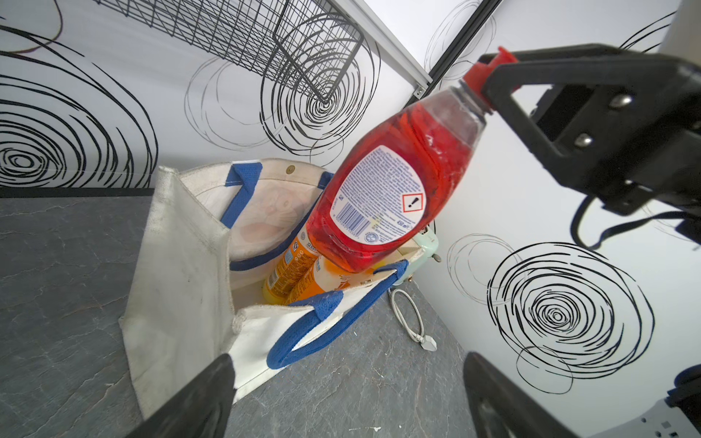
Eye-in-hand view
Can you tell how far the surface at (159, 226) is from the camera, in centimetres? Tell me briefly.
Depth: 21.0 cm.
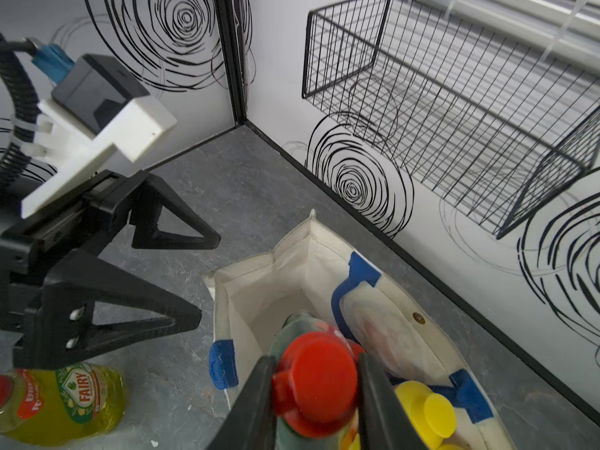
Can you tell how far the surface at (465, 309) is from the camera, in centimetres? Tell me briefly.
Depth: 51.7 cm.
